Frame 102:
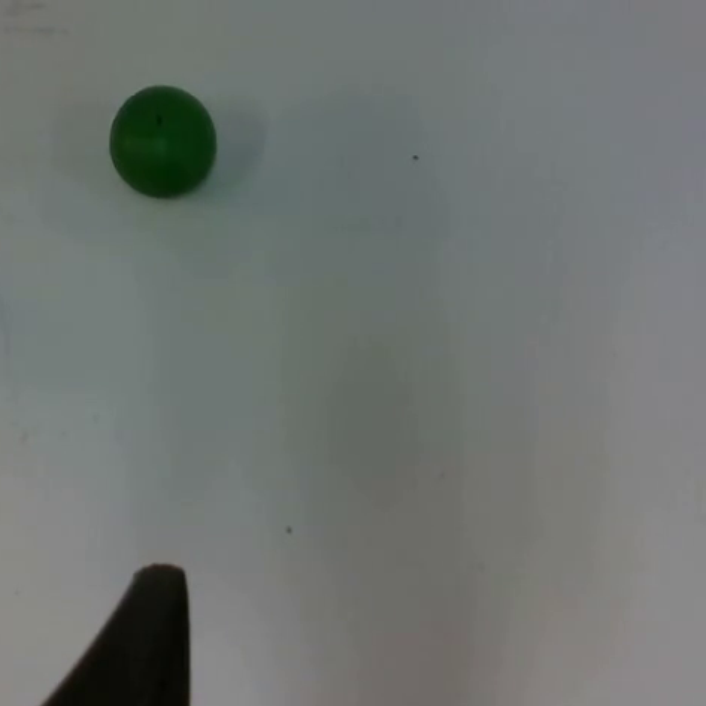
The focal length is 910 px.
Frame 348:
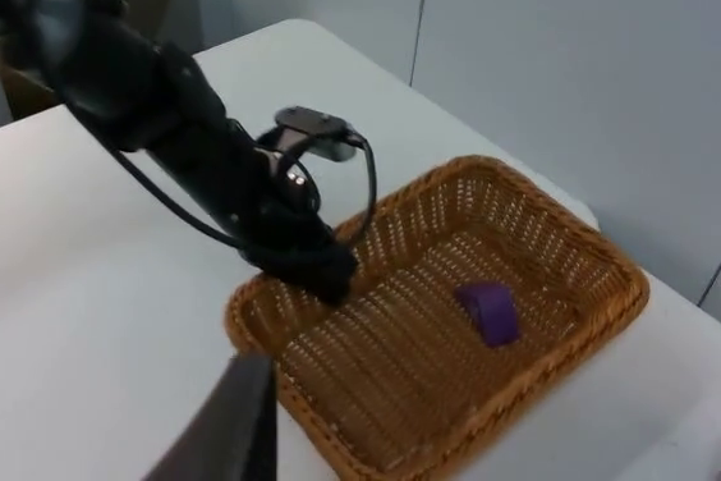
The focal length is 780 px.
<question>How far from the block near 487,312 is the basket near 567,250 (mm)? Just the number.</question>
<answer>93</answer>
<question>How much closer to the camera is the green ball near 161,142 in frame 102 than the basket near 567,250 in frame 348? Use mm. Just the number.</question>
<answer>326</answer>
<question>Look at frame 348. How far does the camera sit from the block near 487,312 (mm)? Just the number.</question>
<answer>664</answer>
